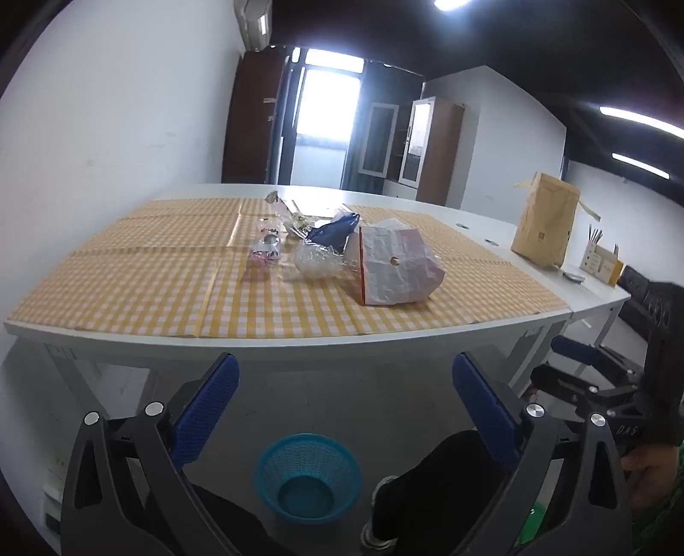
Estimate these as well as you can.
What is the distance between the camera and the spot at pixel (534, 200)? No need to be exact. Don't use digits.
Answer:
seventy-four centimetres
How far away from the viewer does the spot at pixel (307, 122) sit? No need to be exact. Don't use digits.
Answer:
three hundred thirty centimetres
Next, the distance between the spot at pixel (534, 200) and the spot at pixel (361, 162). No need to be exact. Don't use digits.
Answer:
three hundred four centimetres
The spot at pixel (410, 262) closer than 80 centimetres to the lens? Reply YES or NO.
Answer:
YES
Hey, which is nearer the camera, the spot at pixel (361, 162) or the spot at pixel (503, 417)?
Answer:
the spot at pixel (503, 417)
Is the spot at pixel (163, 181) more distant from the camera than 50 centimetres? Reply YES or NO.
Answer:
YES
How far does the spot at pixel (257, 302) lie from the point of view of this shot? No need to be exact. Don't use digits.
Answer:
thirty-four centimetres
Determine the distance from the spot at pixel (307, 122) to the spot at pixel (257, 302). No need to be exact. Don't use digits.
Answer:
three hundred eighty-two centimetres
